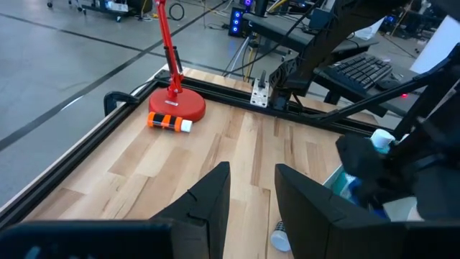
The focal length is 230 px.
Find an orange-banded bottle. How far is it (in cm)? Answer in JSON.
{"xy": [171, 122], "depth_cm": 53.2}
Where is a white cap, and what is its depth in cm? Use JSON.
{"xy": [382, 137], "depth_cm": 38.8}
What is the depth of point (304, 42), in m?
0.906
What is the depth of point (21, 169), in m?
1.316
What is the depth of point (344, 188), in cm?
42.2
